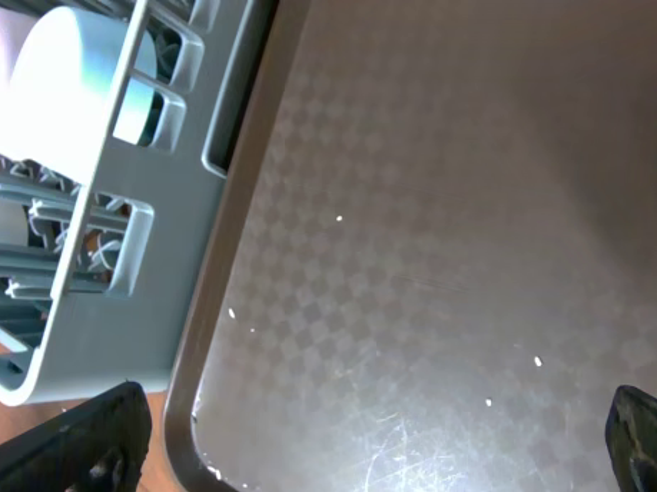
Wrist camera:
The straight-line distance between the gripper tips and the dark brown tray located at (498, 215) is 17.9 centimetres.
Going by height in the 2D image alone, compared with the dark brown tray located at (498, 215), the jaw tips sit lower.
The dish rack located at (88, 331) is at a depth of 27.3 centimetres.
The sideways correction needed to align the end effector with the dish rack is 16.9 centimetres to the left.
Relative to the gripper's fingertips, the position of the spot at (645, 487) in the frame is lower.
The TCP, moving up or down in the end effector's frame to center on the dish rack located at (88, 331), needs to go 8.3 centimetres down.
